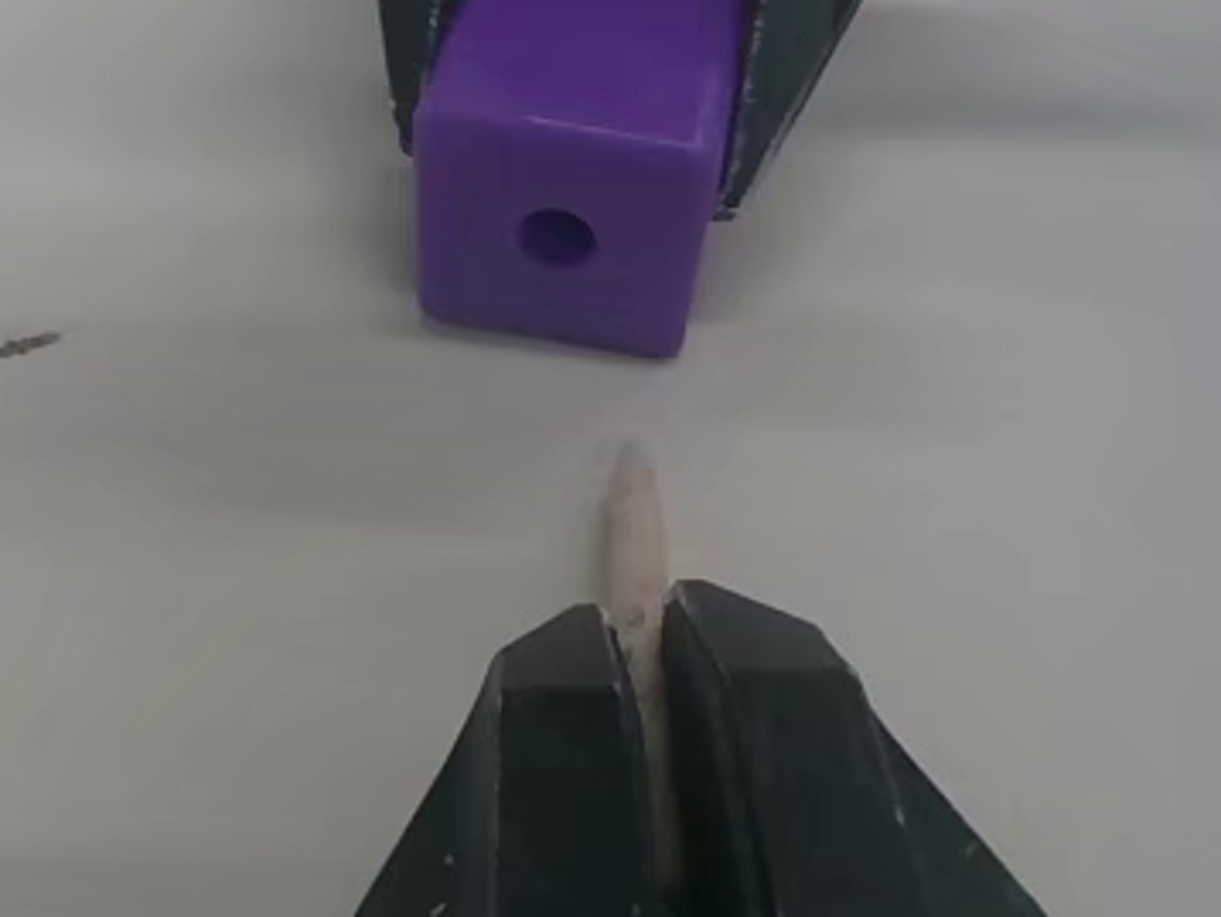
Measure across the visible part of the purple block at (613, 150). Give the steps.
Physical span ≈ 2.9 cm
Opposite edges: (418, 118), (721, 169)
Apparent span = sqrt((721 - 418)^2 + (169 - 118)^2) = 307 px
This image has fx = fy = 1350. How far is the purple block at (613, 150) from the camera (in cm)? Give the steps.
Depth = focal length * physical span / apparent span = 1350 * 2.9 / 307 = 12.8 cm
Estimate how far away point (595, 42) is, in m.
0.132
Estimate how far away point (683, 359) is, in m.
0.141
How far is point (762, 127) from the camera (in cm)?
13.4
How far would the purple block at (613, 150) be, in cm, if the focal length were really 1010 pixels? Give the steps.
Depth = focal length * physical span / apparent span = 1010 * 2.9 / 307 = 9.5 cm
